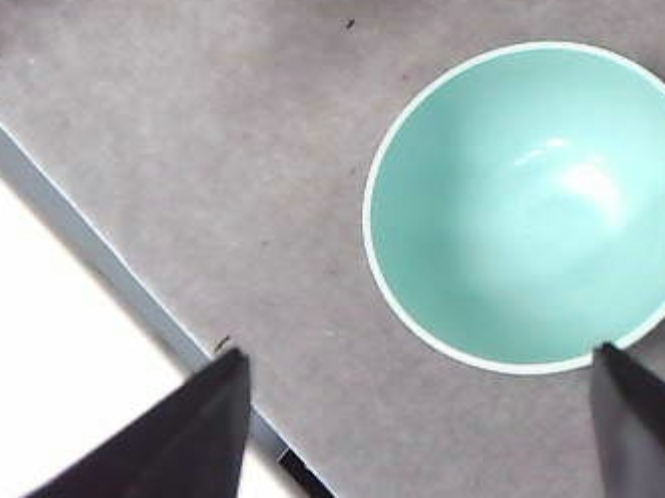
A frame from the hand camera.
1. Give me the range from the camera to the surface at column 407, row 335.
36.5 cm
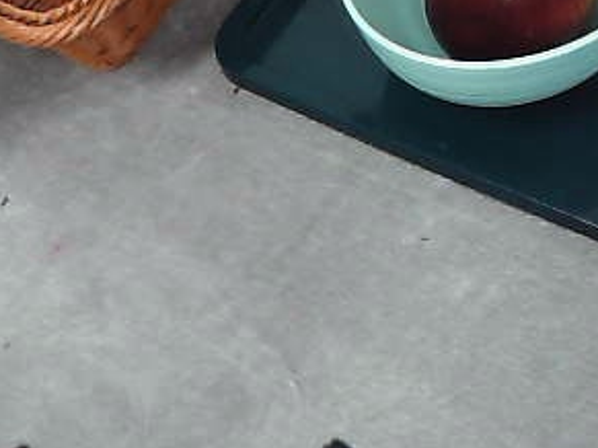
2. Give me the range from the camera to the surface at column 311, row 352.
35.5 cm
